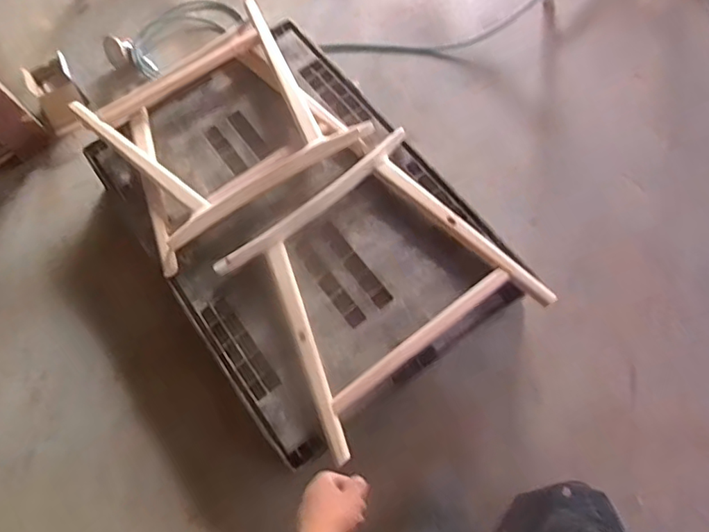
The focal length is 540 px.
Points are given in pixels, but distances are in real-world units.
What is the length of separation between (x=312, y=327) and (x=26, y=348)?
84.1 cm

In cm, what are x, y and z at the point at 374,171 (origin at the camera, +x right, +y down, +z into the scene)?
(5.6, -26.1, 151.1)

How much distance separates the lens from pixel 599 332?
1384mm

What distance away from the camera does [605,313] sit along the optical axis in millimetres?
1512

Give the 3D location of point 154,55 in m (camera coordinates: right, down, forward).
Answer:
(-0.705, -0.743, 1.923)

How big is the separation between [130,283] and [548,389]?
115.9cm

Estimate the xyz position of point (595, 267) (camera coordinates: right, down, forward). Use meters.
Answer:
(0.681, 0.003, 1.533)

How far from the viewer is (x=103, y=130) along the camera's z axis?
5.221 ft

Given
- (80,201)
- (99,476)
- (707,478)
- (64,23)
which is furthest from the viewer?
(64,23)

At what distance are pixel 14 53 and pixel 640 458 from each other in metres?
2.347

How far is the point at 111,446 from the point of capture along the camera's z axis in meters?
1.502

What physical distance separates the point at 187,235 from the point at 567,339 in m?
1.054

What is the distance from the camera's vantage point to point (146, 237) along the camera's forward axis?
155.4cm

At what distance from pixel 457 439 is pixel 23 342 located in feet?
4.054

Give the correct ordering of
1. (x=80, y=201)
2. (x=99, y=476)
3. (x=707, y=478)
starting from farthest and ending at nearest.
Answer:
(x=80, y=201) > (x=99, y=476) > (x=707, y=478)

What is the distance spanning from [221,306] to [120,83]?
99.0cm

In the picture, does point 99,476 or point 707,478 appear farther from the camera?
point 99,476

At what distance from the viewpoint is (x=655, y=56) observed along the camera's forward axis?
177.6 cm

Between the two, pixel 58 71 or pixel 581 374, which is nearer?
pixel 581 374

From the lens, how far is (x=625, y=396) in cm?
134.2

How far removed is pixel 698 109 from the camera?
175.5 centimetres

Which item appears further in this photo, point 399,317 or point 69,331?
point 69,331

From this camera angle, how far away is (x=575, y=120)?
178.1 cm
